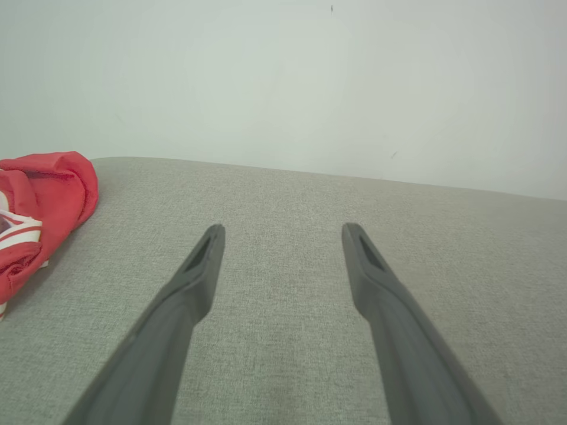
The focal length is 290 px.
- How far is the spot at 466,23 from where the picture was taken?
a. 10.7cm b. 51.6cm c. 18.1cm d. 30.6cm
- b.
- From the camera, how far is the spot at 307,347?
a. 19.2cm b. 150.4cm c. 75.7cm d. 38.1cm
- a.
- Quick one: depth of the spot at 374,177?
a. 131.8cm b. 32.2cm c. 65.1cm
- c.
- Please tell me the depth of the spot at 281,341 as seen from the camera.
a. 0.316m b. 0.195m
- b.
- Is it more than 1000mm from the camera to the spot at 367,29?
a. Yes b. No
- b.
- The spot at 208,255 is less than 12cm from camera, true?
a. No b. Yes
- b.
